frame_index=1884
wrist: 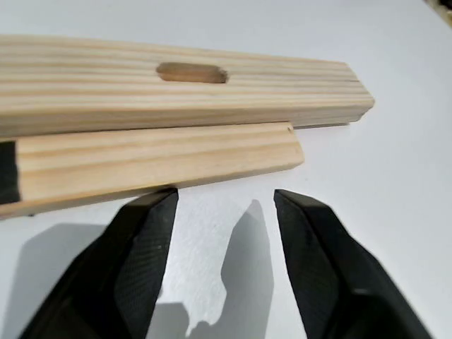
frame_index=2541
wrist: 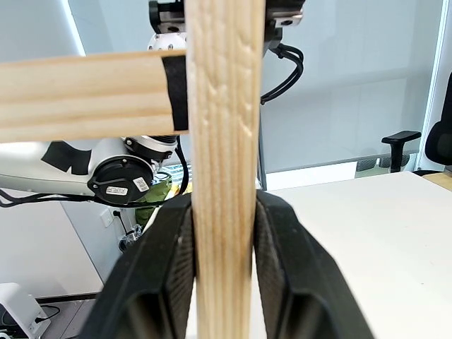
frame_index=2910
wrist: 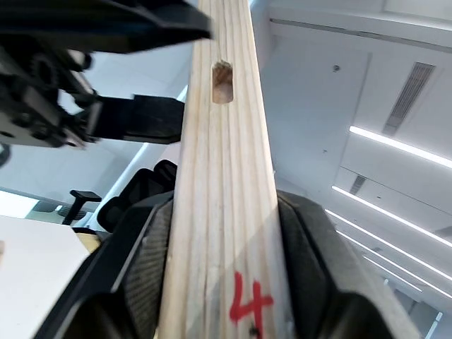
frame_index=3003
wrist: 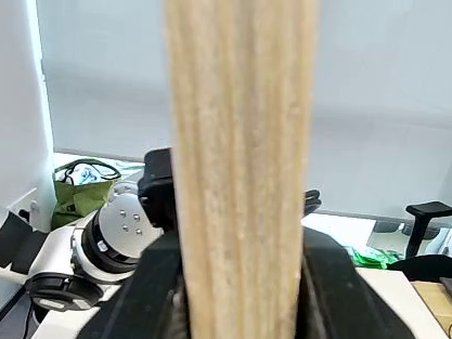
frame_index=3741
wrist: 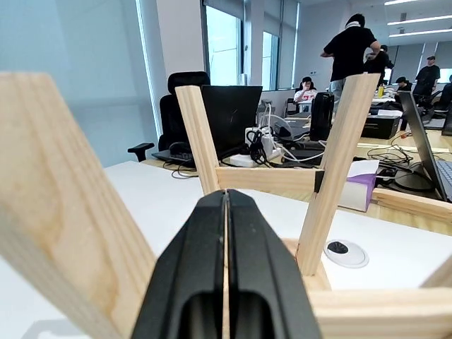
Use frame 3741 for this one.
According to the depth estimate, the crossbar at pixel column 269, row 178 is 9 inches from the camera.
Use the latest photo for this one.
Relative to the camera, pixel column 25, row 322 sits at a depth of 9 inches.
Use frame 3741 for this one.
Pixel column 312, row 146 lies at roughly 32 inches from the camera.
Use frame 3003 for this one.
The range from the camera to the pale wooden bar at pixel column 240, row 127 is 2 inches.
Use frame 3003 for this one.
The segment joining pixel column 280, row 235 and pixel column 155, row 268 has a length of 1 inch.
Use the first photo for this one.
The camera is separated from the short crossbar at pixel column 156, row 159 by 4 inches.
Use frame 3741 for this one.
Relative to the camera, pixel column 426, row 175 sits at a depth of 22 inches.
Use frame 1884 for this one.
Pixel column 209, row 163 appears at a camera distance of 4 inches.
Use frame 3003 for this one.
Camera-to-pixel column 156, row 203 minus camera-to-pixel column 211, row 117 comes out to 6 inches.
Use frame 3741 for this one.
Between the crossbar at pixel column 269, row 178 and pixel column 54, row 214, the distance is 7 inches.
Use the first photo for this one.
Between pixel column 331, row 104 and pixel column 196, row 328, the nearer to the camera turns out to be pixel column 196, row 328.
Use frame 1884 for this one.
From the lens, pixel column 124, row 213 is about 3 inches away.
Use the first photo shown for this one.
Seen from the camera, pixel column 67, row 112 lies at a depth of 3 inches.
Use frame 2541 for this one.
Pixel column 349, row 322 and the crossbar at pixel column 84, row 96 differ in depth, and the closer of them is pixel column 349, row 322.
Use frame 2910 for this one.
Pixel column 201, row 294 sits 3 inches from the camera.
